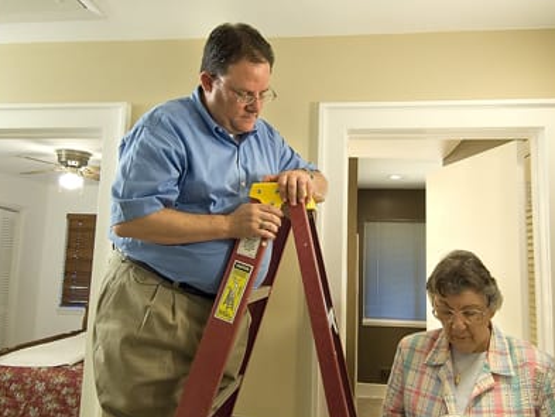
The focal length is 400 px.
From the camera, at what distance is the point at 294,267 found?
160 centimetres

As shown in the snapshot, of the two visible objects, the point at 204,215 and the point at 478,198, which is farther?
the point at 478,198

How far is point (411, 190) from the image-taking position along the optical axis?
219 inches

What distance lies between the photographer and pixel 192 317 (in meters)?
1.10

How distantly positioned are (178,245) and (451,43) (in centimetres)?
135

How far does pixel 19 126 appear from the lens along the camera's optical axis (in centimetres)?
185

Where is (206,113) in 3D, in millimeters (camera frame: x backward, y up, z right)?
(-1169, 271, -200)

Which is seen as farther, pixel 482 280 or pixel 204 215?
pixel 482 280

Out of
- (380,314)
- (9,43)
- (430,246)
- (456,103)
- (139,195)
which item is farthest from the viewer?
(380,314)

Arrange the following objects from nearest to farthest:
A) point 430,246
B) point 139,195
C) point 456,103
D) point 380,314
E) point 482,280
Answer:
point 139,195, point 482,280, point 456,103, point 430,246, point 380,314

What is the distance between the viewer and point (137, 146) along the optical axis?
1030 mm

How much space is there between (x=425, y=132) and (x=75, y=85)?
5.04 feet

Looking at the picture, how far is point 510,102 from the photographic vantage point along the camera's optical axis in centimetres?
153

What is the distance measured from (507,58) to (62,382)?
143 inches

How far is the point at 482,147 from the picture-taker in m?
2.60

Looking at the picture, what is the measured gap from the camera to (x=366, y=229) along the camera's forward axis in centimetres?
567

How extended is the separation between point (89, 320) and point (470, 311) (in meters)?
1.45

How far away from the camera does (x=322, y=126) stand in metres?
1.64

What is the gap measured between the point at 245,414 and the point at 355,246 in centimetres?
250

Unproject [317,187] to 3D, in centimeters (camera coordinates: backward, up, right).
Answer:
(-121, 6, 12)

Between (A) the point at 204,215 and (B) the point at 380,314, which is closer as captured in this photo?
(A) the point at 204,215

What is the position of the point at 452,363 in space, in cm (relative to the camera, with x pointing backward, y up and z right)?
(-126, -50, 57)

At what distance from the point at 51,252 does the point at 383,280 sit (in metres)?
4.86
